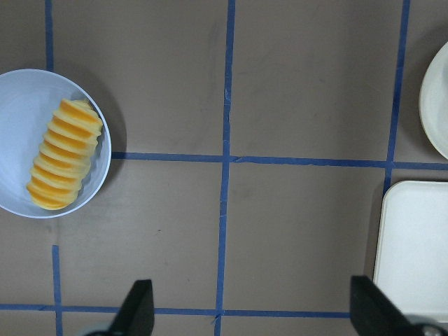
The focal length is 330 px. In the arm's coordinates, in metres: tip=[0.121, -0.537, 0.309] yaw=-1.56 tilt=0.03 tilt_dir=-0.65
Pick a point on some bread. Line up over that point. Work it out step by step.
Bread: at (65, 155)
Going straight down, the gripper lands at: (230, 188)
Offset right in the image ≈ -0.214 m
Offset up in the image ≈ 0.055 m
Image right, in the arm's axes = (cos(yaw), sin(yaw)) = (cos(-1.56), sin(-1.56)) = (0.011, -1.000)
Image up, in the arm's axes = (-sin(yaw), cos(yaw)) = (1.000, 0.011)
Move = offset right × image right + offset up × image up = -0.214 × (0.011, -1.000) + 0.055 × (1.000, 0.011) = (0.053, 0.215) m
Goal = tip + move = (0.121, -0.537) + (0.053, 0.215) = (0.174, -0.322) m
Length of the move = √(0.053² + 0.215²) = 0.221 m
Lined up to begin with (within 0.02 m)? 0.221 ≥ 0.02, so no
